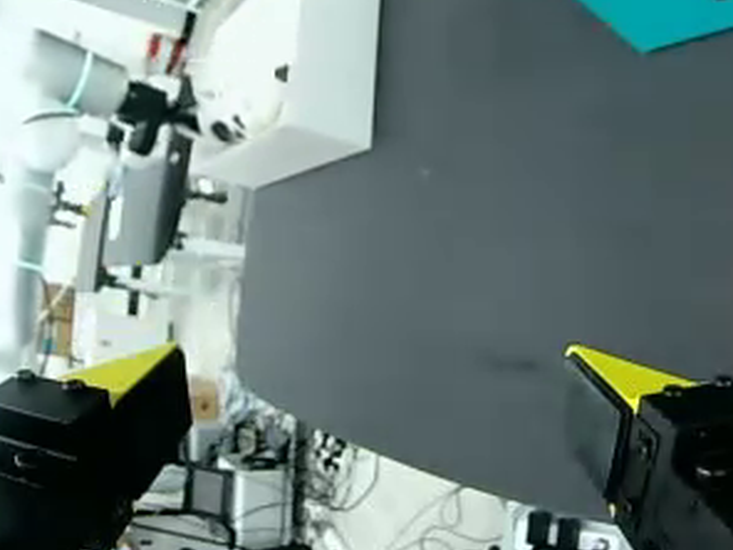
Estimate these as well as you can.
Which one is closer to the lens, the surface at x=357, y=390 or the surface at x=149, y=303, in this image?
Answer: the surface at x=357, y=390
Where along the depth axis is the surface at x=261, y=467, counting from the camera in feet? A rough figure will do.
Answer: 7 feet
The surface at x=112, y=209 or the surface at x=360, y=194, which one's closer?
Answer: the surface at x=360, y=194
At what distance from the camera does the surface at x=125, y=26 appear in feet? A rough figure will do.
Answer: 14 feet
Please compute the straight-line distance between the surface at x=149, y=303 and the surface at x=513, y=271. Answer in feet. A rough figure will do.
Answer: 12 feet
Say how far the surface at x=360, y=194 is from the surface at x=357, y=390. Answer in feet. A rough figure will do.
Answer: 1 foot
